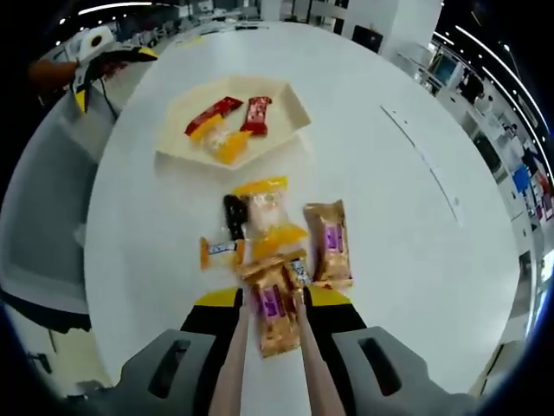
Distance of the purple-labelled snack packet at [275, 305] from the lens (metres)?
approximately 0.134 metres
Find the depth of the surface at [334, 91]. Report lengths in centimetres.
approximately 31.6 centimetres
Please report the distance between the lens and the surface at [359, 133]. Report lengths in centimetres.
approximately 25.8 centimetres
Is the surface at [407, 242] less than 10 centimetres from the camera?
no
